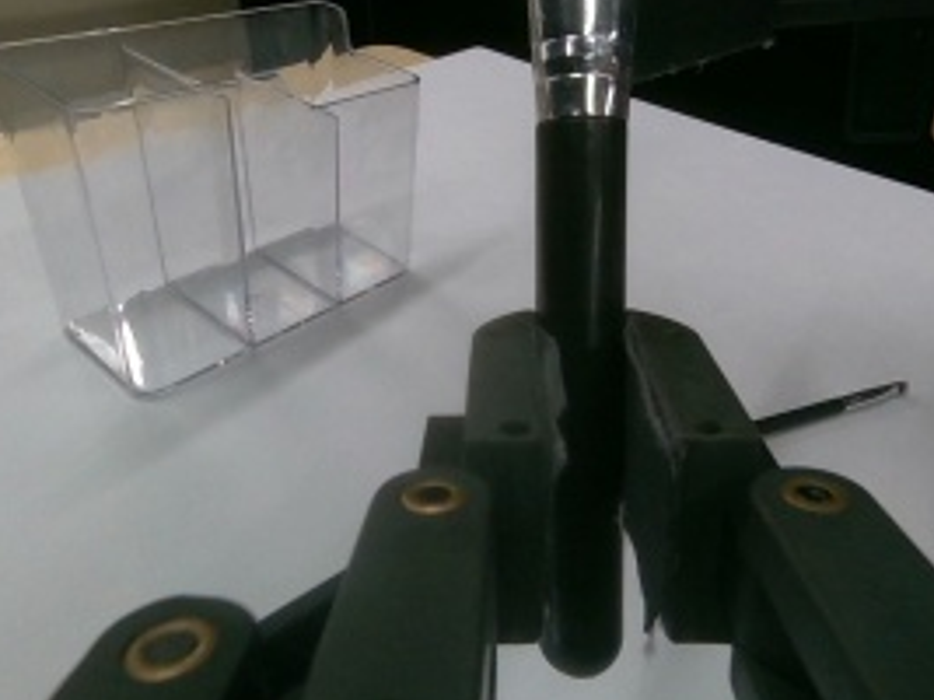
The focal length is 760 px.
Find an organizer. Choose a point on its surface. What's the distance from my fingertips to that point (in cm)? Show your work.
Where the fingertips would meet: at (573, 380), depth ≈ 11.4 cm
Organizer: at (211, 131), depth ≈ 22.2 cm
Ahead = object depth − fingertip depth = 22.2 − 11.4 = 10.8 cm
Right of the fingertips ≈ -9.7 cm
Down from the fingertips ≈ -6.6 cm
Total distance = √(ahead² + right² + down²) = √(10.8² + (-9.7)² + (-6.6)²) = 15.9 cm
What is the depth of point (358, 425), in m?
0.25
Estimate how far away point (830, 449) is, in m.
0.27
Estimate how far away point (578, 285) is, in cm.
8.5
